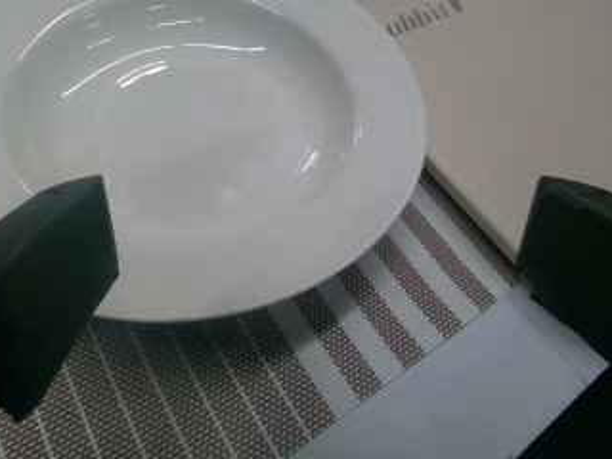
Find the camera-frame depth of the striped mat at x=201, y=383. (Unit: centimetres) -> About 15.2 centimetres.
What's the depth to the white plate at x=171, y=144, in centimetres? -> 19.6 centimetres.
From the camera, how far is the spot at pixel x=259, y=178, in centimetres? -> Close to 19.5 centimetres.
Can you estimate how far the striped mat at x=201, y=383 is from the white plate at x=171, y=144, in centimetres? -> It's about 11.0 centimetres.
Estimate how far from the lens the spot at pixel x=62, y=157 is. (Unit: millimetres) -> Somewhere near 180 millimetres.
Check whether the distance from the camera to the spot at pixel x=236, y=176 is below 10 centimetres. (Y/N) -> N.
